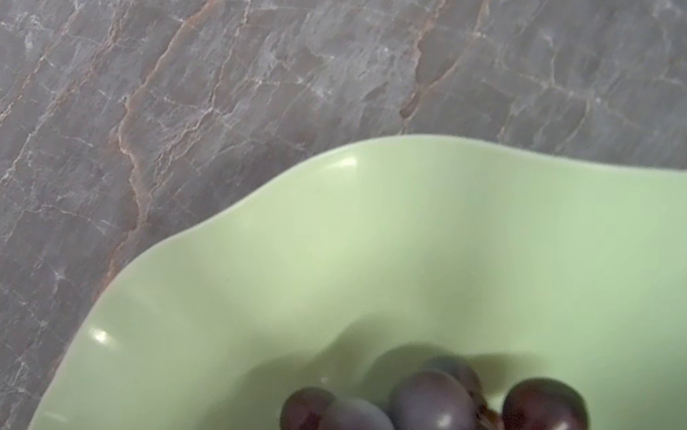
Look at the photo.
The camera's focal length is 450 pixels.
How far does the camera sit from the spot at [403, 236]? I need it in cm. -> About 11.9 cm from the camera.
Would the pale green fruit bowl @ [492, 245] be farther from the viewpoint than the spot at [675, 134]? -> No.
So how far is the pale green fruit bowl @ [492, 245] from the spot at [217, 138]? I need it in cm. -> Around 12.0 cm.
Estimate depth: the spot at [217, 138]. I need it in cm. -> It's about 19.1 cm away.
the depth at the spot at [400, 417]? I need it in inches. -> Close to 4.3 in.
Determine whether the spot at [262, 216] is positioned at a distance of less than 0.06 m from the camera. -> No.
